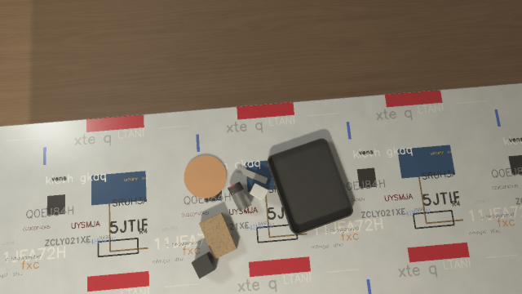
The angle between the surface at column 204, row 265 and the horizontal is 0°.
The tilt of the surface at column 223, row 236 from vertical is 90°.
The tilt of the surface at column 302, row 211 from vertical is 90°.
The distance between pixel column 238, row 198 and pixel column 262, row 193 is 5.6 cm.
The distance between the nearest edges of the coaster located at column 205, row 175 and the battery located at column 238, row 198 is 1.3 cm.
